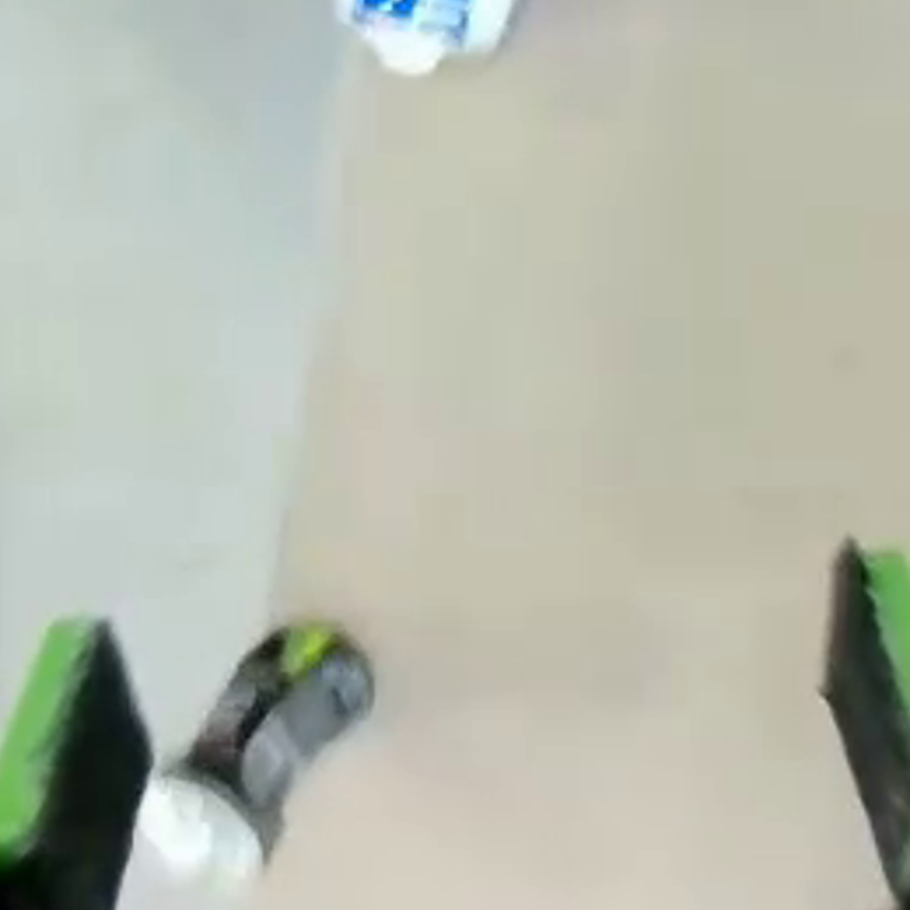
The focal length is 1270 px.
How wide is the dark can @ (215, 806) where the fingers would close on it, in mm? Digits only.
39
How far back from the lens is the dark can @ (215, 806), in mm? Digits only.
398
